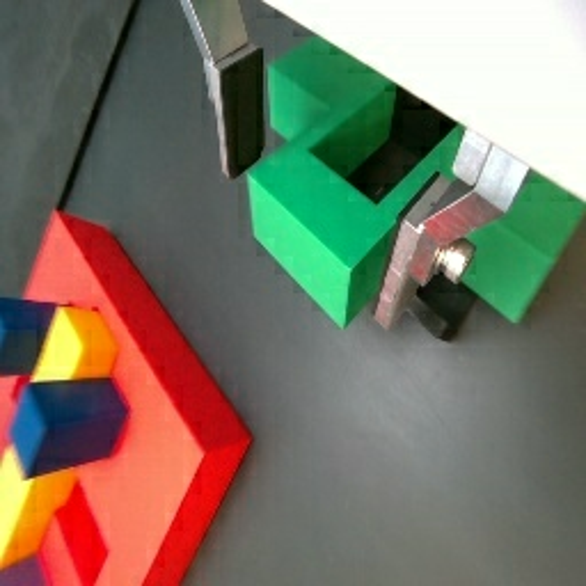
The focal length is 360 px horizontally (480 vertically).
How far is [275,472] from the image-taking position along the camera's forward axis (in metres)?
0.248

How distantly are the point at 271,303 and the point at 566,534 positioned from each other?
0.621ft

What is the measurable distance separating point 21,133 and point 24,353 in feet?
0.755

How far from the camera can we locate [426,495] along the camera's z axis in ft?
0.655

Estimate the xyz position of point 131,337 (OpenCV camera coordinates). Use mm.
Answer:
(-109, 22, 253)

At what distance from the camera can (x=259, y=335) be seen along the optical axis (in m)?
0.264

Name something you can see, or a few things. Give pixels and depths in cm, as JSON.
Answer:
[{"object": "red board", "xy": [138, 401], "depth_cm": 24.4}]

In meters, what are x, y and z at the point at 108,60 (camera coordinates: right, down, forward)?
(-0.190, -0.188, 0.379)

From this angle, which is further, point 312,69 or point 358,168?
point 358,168

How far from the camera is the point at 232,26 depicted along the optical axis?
5.70 inches

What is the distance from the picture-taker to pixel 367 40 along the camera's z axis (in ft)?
0.242

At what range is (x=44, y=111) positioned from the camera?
0.379m

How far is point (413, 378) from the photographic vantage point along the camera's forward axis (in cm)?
20.9

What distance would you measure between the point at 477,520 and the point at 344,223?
14.1cm

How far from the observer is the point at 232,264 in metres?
0.283

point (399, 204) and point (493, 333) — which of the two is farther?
point (493, 333)

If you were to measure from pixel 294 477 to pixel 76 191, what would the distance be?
1.129 ft

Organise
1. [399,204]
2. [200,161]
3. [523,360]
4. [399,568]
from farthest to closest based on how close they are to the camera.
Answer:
[200,161], [399,568], [523,360], [399,204]
